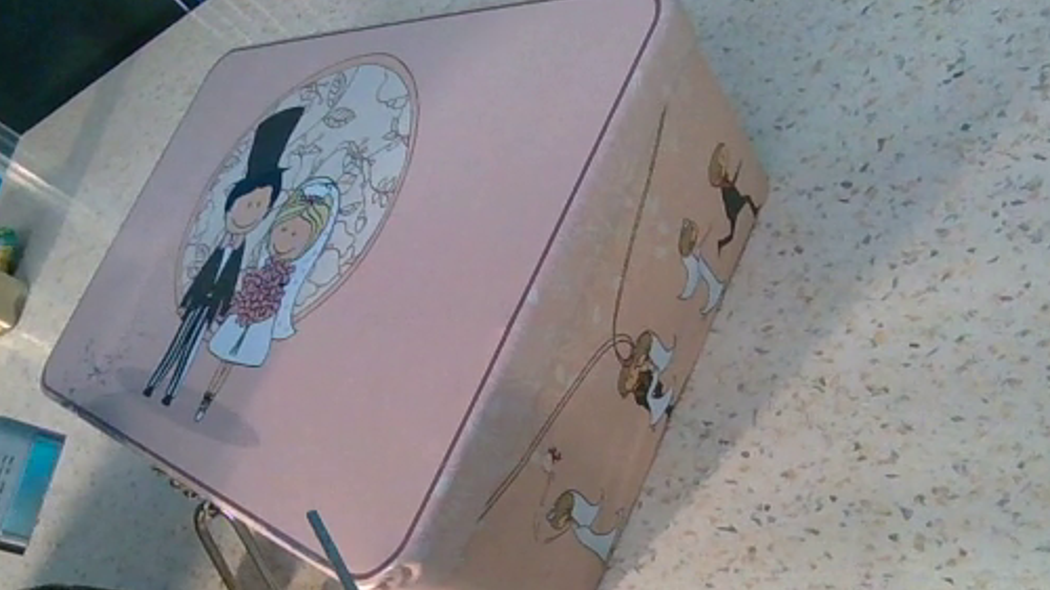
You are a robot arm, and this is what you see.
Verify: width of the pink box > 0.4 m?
No
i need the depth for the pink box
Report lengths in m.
Around 0.228 m
